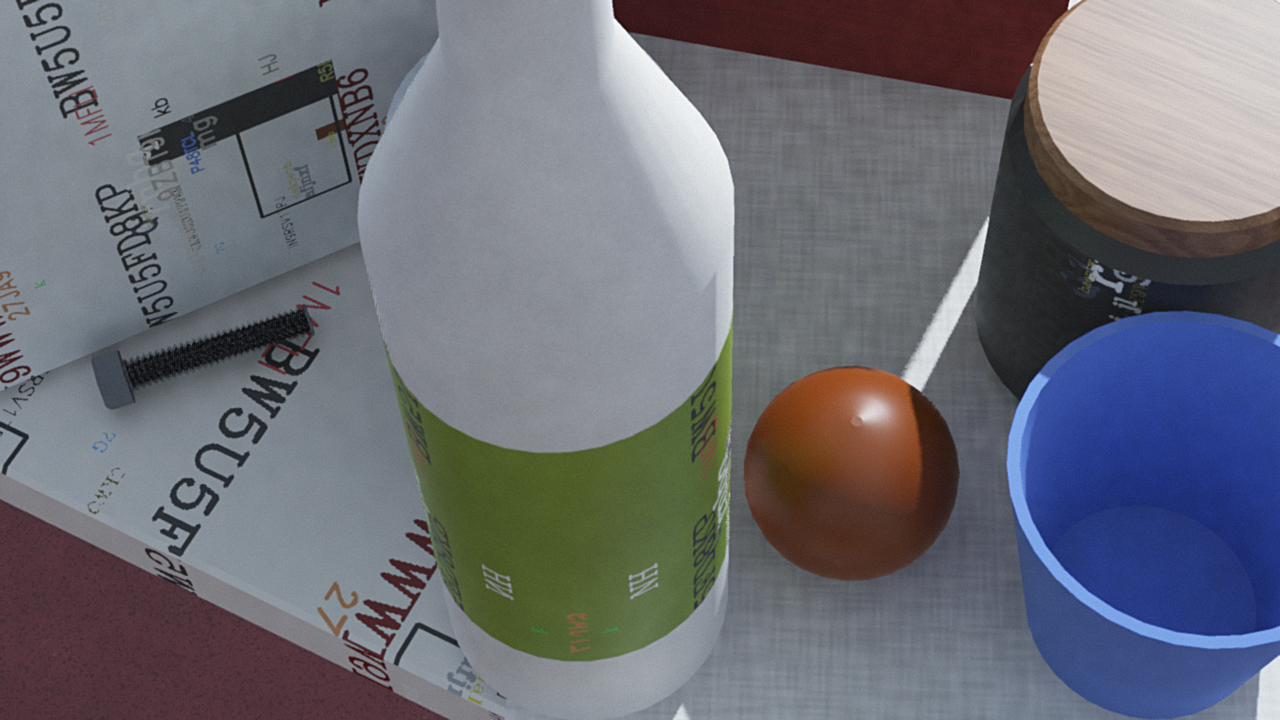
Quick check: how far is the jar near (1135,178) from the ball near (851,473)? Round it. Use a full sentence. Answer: The straight-line distance between the jar near (1135,178) and the ball near (851,473) is 0.10 m.
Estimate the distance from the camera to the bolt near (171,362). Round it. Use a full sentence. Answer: Along the camera's viewing axis, the bolt near (171,362) is 0.66 m out.
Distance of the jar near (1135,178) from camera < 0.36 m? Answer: no
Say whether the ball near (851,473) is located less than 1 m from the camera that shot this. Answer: yes
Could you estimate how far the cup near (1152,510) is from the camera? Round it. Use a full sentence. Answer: The camera sees the cup near (1152,510) at a depth of 0.63 m.
